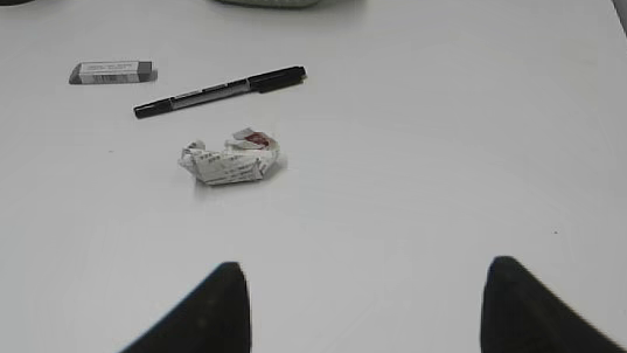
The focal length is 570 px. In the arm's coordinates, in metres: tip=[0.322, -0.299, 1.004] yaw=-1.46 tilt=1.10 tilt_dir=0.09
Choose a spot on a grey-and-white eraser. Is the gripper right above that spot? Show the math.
Grey-and-white eraser: at (102, 71)
Going straight down, the gripper lands: below the image
Error right in the image ≈ -0.196 m
Error up in the image ≈ 0.304 m
Image right, in the arm's axes = (cos(yaw), sin(yaw)) = (cos(-1.46), sin(-1.46)) = (0.111, -0.994)
Image up, in the arm's axes = (-sin(yaw), cos(yaw)) = (0.994, 0.111)
Move = error right × image right + error up × image up = -0.196 × (0.111, -0.994) + 0.304 × (0.994, 0.111) = (0.280, 0.229) m
New position = tip + move = (0.322, -0.299) + (0.280, 0.229) = (0.602, -0.070) m
Distance to move = √(0.280² + 0.229²) = 0.362 m
Lined up (within 0.02 m)? 0.362 ≥ 0.02, so no
